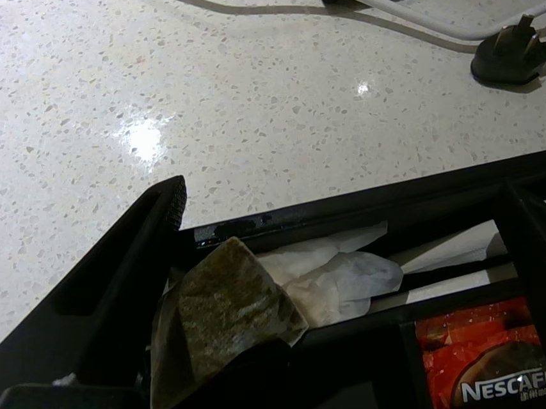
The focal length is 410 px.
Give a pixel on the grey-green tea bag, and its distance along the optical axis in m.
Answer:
[224, 307], 0.104 m

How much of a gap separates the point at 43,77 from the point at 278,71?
0.461 ft

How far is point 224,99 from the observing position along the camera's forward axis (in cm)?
24.5

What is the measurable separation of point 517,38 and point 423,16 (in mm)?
59

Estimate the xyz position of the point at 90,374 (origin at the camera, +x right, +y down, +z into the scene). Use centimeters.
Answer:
(-3.0, 2.9, 7.1)

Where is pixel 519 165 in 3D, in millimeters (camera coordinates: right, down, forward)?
(81, -13, 128)

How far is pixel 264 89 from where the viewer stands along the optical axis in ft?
0.81

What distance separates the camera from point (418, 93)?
0.24 m

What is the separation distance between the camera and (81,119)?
246mm

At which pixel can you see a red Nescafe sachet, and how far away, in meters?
(486, 365), 0.137 meters

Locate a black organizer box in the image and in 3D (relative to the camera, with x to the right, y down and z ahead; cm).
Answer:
[409,202], at (4.3, -0.1, 12.4)

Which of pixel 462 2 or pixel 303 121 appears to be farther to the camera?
pixel 462 2

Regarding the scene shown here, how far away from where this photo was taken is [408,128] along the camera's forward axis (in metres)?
0.24

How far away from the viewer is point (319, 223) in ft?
0.40

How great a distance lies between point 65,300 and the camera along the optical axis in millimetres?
81

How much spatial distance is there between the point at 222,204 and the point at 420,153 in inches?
4.56

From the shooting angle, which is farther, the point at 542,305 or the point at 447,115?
the point at 447,115

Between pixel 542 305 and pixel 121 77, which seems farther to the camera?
pixel 121 77

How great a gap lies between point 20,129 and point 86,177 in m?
0.05

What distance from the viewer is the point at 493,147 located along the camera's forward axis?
0.23 m
